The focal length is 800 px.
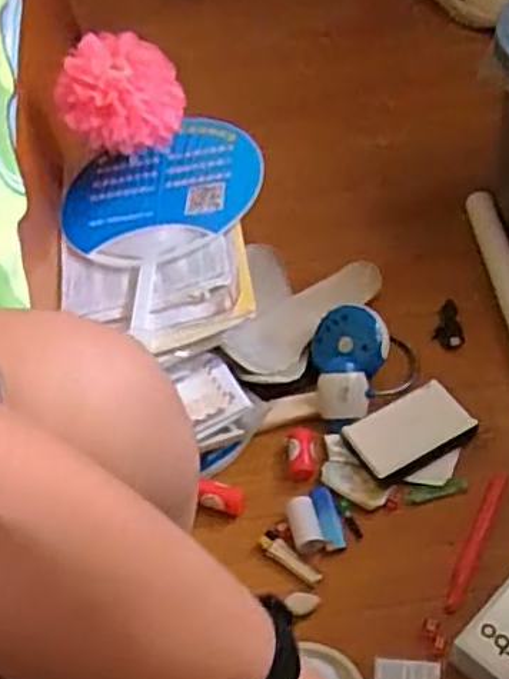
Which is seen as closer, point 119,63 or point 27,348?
point 27,348

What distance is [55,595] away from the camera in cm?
27.6

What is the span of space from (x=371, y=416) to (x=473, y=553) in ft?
0.66

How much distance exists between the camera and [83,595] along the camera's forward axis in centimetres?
28.1

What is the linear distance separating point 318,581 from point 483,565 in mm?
178

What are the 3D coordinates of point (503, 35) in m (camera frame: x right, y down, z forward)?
(0.298, -0.356, 0.978)

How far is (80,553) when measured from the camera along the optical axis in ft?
0.92

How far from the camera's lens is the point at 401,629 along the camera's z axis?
2.547ft

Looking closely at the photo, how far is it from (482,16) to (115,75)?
0.75 m

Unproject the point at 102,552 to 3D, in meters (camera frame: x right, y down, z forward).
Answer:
(-0.053, 0.076, 0.283)

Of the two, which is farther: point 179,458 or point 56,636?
point 179,458

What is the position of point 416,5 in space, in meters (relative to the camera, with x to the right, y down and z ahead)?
(0.297, -0.588, 1.506)

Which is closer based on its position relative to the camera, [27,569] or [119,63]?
[27,569]

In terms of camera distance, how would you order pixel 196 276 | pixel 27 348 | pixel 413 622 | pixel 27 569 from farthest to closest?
pixel 196 276, pixel 413 622, pixel 27 348, pixel 27 569

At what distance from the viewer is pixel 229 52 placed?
1616mm

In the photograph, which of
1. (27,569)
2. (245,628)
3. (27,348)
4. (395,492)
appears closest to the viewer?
(27,569)

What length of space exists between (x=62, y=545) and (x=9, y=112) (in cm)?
70.4

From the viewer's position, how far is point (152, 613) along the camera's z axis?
0.29m

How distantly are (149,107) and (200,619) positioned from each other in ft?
2.69

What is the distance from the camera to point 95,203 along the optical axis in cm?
110.5

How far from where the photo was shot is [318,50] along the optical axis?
5.053 ft

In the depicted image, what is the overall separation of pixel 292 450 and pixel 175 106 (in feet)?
1.44

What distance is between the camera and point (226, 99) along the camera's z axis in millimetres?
1619
